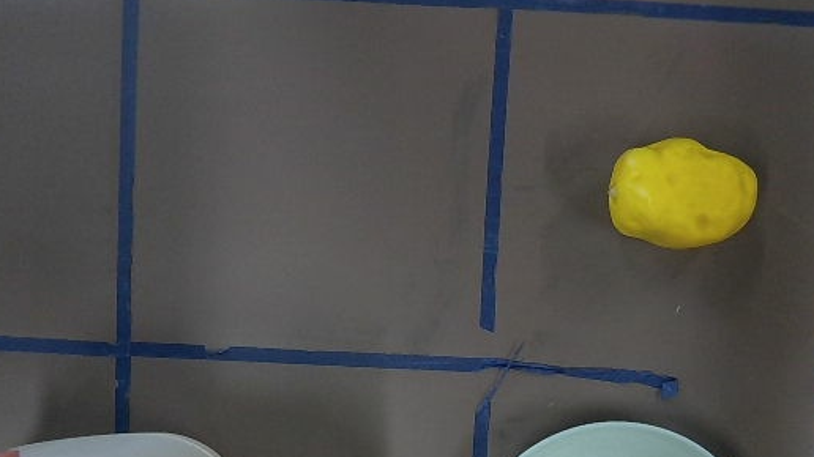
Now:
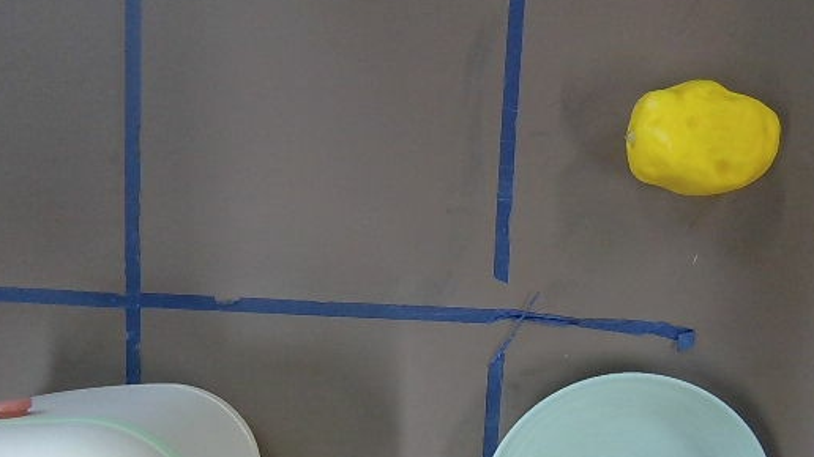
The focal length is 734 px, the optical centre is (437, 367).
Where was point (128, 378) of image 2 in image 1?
[117, 427]
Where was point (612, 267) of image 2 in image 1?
[597, 317]
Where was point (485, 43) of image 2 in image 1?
[470, 101]
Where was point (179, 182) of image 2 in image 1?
[170, 233]
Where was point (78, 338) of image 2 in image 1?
[67, 386]
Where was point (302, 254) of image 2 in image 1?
[291, 304]
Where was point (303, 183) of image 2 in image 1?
[293, 235]
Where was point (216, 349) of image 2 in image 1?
[205, 397]
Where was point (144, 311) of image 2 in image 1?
[134, 360]
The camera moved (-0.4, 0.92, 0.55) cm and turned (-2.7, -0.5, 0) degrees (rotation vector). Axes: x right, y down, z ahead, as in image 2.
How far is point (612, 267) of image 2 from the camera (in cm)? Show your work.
In image 1: (597, 317)
Lens distortion: small
Corrected for the turn = (597, 317) rotated by (2.7, 0.5, 0) degrees = (604, 282)
Disparity in y = 282 - 267 = 15 px
Pixels from centre = 282 - 367 = -85 px
Depth = (focal length × move down - pixels from centre × move ahead) / disparity = (734 × 0.92 - (-85) × 0.55) / 15 = (675.28 - (-46.75)) / 15 = 722.03 / 15 = 48.1 cm
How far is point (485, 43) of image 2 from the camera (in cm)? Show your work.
In image 1: (470, 101)
Lens distortion: small
Corrected for the turn = (470, 101) rotated by (2.7, 0.5, 0) degrees = (477, 61)
Disparity in y = 61 - 43 = 18 px
Pixels from centre = 61 - 367 = -306 px
Depth = (focal length × move down - pixels from centre × move ahead) / disparity = (734 × 0.92 - (-306) × 0.55) / 18 = (675.28 - (-168.3)) / 18 = 843.58 / 18 = 46.9 cm
